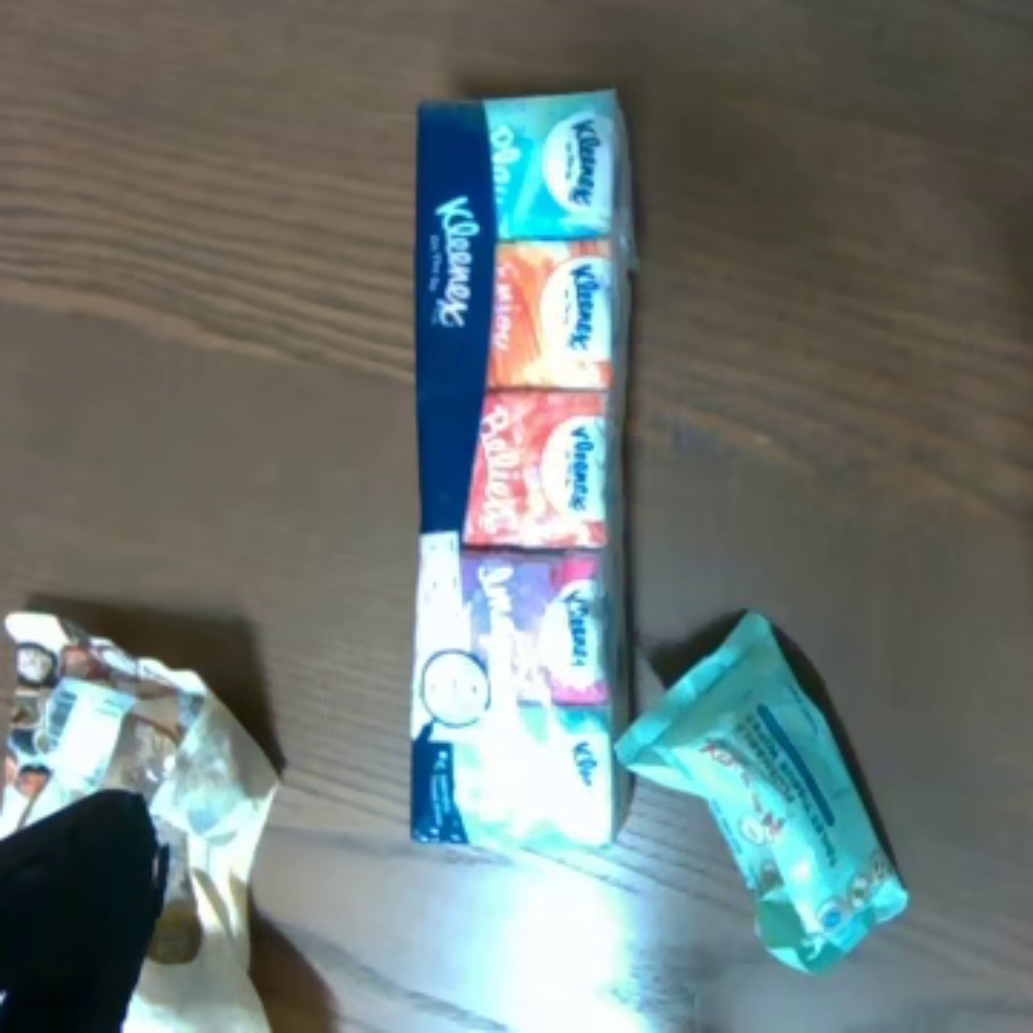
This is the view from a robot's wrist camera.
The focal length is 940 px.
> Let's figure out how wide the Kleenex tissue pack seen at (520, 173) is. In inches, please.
2.8
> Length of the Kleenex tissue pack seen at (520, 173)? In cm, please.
26.4
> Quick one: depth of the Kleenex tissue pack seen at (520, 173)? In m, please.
0.327
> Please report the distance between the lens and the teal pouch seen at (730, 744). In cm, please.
32.8
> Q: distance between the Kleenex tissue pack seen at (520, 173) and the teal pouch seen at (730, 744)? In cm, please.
21.4
